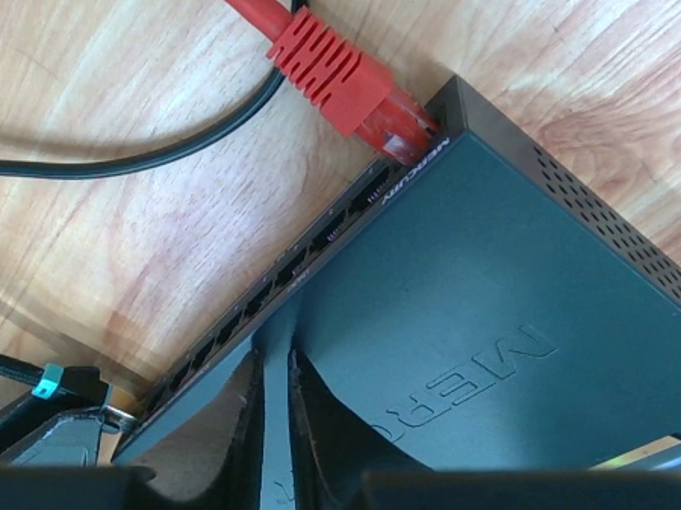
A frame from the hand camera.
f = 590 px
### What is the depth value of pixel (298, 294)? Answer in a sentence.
In this image, the depth of pixel (298, 294) is roughly 0.132 m.

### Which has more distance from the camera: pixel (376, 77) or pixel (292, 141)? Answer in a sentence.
Given pixel (292, 141) and pixel (376, 77), the farther one from the lens is pixel (292, 141).

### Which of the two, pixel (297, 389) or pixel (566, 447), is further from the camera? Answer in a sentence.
As for pixel (297, 389) and pixel (566, 447), the farther away is pixel (566, 447).

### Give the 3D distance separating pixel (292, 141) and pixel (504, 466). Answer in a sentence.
The straight-line distance between pixel (292, 141) and pixel (504, 466) is 0.110 m.

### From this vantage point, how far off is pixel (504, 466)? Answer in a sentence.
The image puts pixel (504, 466) at a depth of 0.170 m.

